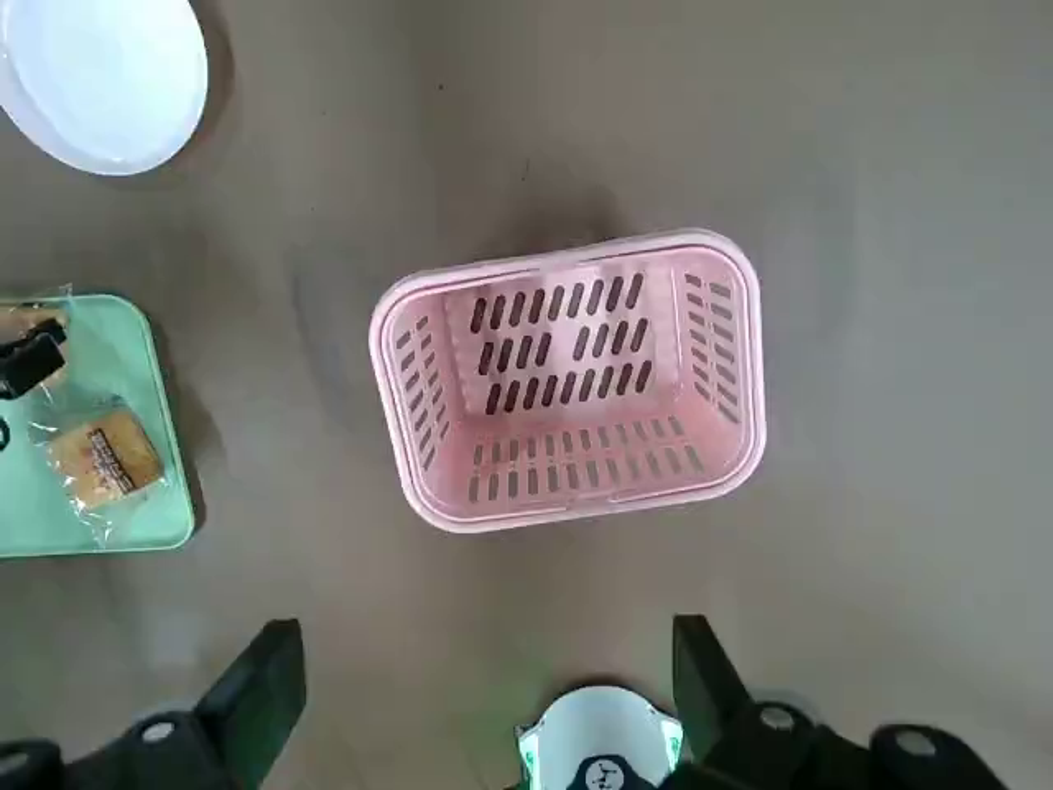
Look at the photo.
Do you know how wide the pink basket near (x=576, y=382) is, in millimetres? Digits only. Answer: 193
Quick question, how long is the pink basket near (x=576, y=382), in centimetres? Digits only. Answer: 27
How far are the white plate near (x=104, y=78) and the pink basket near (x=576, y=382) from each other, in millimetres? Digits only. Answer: 486
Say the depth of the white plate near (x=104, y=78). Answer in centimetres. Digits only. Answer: 54
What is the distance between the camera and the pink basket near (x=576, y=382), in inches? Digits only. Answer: 24
